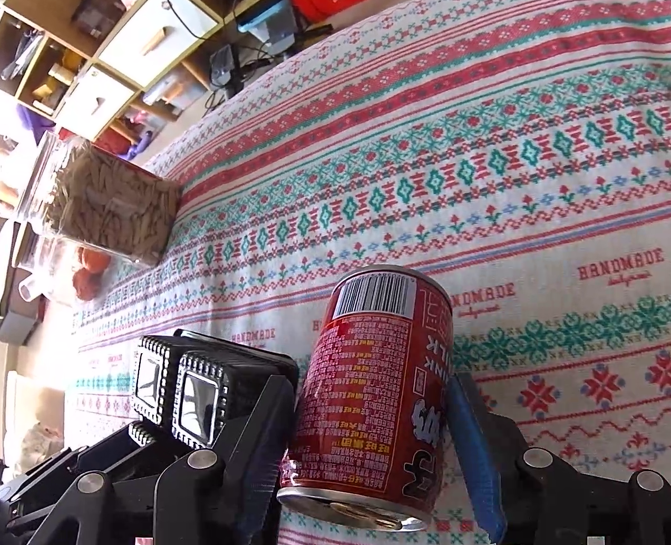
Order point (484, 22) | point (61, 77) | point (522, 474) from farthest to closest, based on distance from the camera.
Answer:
point (61, 77), point (484, 22), point (522, 474)

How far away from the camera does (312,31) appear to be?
31.57 inches

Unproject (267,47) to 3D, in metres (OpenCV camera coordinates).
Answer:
(-0.187, -0.580, 0.889)

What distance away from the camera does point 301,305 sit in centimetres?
23.1

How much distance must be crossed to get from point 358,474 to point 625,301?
132 millimetres

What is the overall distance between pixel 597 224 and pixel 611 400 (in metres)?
0.077

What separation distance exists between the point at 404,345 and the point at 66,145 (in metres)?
0.333

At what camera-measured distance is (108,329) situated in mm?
385

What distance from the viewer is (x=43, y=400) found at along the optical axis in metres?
1.048

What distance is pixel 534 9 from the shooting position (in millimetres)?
191

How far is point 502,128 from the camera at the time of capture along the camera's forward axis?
0.187 meters

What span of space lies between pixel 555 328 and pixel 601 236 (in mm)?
47

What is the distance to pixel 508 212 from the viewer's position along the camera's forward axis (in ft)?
0.569

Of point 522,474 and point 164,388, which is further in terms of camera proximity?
point 164,388

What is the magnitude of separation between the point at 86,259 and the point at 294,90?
318 mm

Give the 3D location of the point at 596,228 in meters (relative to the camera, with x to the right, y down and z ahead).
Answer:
(0.115, -0.020, 0.146)

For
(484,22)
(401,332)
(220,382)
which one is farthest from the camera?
(484,22)

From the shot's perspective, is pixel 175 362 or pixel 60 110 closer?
pixel 175 362

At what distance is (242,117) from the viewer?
32.6cm

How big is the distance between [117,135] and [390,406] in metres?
1.681

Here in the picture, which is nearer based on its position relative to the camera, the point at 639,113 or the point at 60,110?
the point at 639,113

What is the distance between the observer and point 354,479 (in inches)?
2.87

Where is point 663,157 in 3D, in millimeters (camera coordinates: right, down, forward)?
(152, -56, 131)
